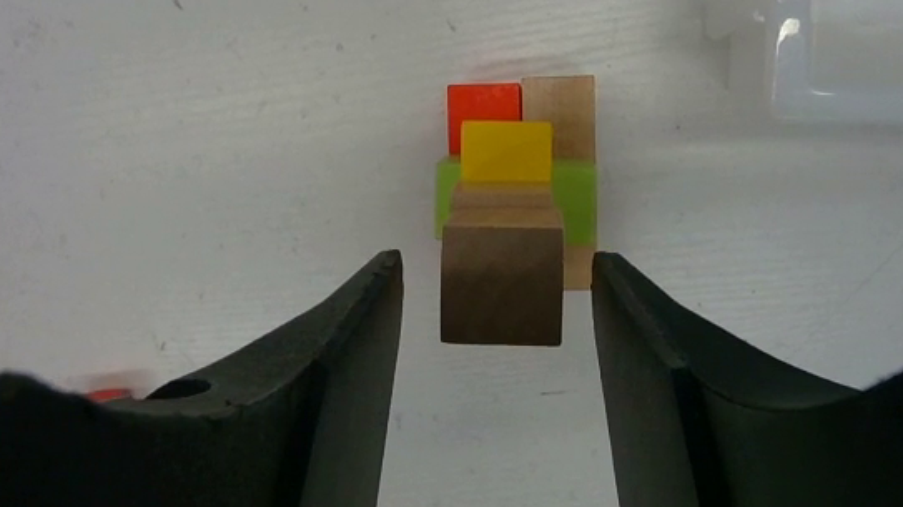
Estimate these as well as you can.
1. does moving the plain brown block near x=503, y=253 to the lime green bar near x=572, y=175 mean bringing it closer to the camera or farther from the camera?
farther
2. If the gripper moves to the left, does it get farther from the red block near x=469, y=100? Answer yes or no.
no
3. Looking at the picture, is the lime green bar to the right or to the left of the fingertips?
right
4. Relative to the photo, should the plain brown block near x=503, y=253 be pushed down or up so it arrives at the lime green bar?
up
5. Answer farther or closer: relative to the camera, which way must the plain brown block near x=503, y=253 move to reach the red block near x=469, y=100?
farther
